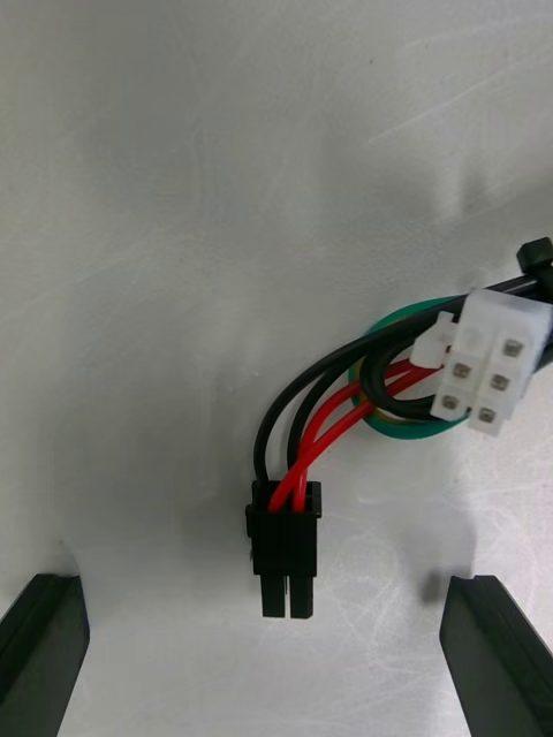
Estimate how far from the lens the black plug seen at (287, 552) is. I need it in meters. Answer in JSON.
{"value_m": 0.088}
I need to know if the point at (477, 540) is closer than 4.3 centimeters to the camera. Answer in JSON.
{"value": false}
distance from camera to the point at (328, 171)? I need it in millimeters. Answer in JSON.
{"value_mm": 77}
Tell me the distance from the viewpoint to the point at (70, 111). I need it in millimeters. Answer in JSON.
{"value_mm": 72}
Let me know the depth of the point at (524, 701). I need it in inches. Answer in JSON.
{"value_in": 2.8}
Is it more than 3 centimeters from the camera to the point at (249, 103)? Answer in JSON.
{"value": true}
